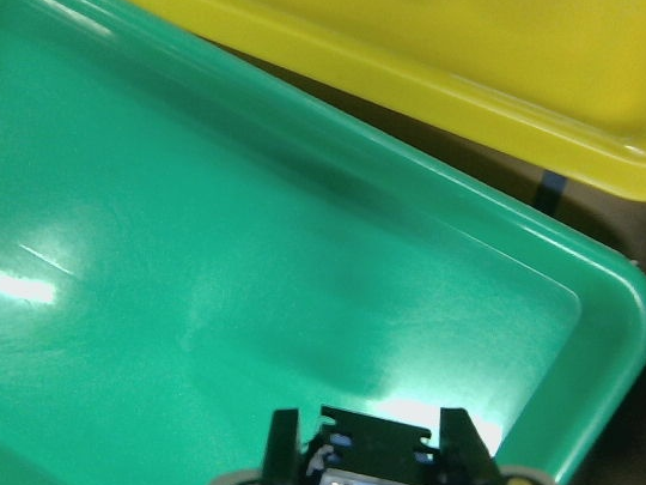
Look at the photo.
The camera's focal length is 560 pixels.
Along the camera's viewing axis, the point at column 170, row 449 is 27 cm out.
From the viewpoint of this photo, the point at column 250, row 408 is 26 cm away.
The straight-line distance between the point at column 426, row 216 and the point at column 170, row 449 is 17 cm.
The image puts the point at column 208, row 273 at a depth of 26 cm.
